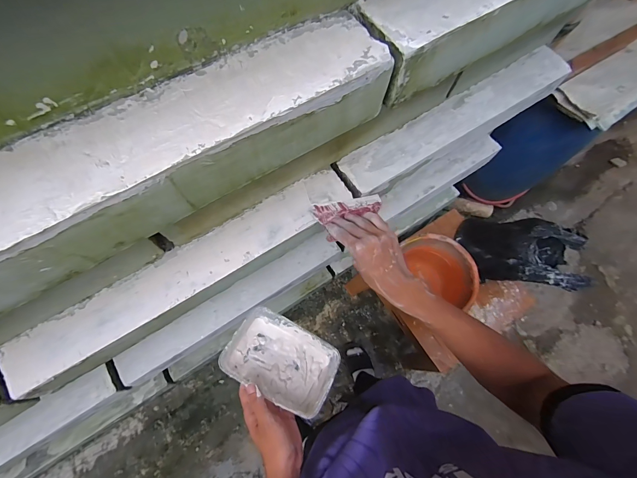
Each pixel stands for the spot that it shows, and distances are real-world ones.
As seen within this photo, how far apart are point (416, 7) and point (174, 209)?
1.079ft

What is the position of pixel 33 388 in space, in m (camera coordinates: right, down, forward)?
(-0.403, 0.212, 0.431)

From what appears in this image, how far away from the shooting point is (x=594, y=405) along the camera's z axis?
0.990 ft

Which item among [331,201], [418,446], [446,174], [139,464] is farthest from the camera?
[139,464]

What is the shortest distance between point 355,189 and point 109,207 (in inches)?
16.34

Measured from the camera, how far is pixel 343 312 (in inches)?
60.30

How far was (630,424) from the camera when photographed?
27.5cm

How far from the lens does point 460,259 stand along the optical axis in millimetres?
994

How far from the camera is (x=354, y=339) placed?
148.6cm

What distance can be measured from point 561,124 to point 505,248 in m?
0.491

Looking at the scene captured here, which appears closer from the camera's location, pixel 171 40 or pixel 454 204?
pixel 171 40

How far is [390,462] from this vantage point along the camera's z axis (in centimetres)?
35.6

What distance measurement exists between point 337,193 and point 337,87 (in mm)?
285

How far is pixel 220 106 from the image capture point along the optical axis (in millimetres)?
270

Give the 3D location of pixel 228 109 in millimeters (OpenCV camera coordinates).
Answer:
(-79, -114, 269)

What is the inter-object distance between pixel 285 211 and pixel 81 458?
147.9 centimetres

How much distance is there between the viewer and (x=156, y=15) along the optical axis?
9.39 inches

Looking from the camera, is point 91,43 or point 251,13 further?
point 251,13

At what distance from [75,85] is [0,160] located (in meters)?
0.085

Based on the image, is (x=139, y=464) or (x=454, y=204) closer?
(x=139, y=464)

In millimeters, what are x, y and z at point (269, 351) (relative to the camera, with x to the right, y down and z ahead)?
(-82, 190, 512)

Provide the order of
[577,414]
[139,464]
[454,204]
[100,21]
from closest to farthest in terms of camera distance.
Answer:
[100,21] → [577,414] → [139,464] → [454,204]

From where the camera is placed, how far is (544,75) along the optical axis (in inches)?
26.99
